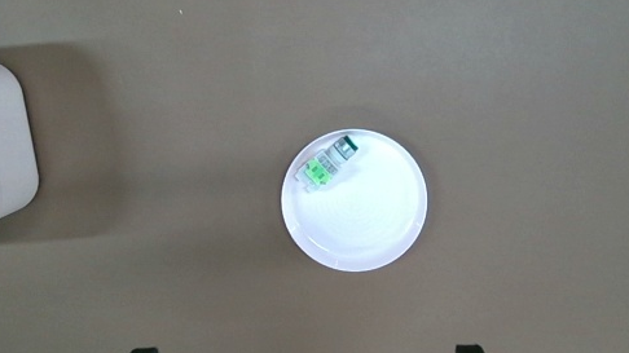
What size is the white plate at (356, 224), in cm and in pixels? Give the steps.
Real size ≈ 18.4 cm
Opposite edges: (281, 200), (426, 200)
Size in pixels = 426 - 281 = 145 px
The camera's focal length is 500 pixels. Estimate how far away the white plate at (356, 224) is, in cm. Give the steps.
Distance from the camera = focal length · real size / size in pixels = 500 · 18.4 / 145 = 63.4 cm
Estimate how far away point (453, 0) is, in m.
0.605
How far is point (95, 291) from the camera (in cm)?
69.0
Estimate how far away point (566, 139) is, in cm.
62.6
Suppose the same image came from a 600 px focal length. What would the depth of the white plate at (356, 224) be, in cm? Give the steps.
Distance from the camera = focal length · real size / size in pixels = 600 · 18.4 / 145 = 76.1 cm
